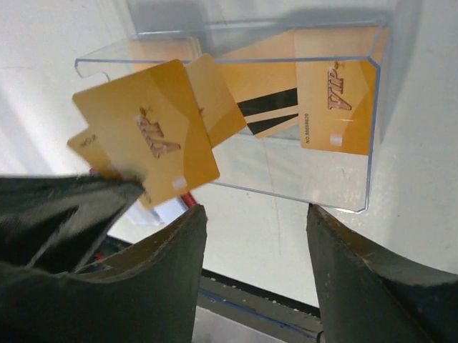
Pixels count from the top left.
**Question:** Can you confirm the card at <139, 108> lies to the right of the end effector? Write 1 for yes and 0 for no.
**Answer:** 0

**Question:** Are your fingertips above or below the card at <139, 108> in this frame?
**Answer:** below

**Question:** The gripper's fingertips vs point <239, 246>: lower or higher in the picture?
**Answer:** higher

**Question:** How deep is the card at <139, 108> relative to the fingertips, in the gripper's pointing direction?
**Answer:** 4.1 centimeters

